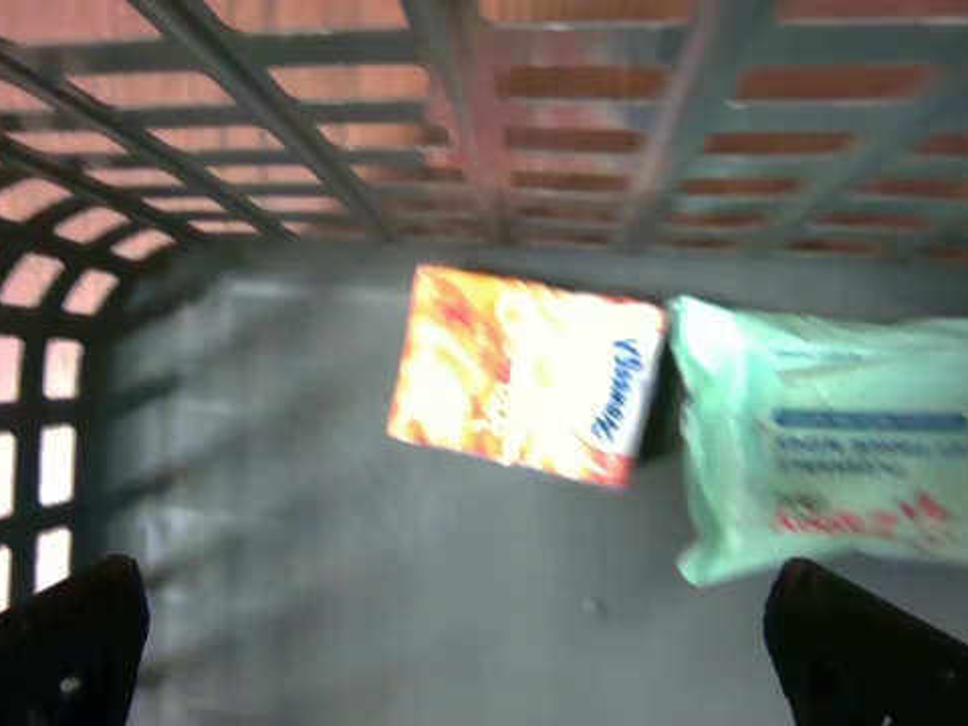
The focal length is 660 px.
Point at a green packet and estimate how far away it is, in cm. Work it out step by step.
Location: (886, 440)
Opposite edges: (880, 325), (880, 555)
Span in the image = 555 - 325 = 230 px
True span ~ 6.1 cm
Depth = focal length * true span / span in the image = 660 * 6.1 / 230 = 17.5 cm
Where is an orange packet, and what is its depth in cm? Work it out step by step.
Location: (529, 355)
Opposite edges: (404, 348), (647, 399)
Span in the image = sqrt((647 - 404)**2 + (399 - 348)**2) = 248 px
True span ~ 7.1 cm
Depth = focal length * true span / span in the image = 660 * 7.1 / 248 = 18.9 cm
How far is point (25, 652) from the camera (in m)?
0.073
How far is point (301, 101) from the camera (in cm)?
11.3
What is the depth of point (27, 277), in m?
0.190
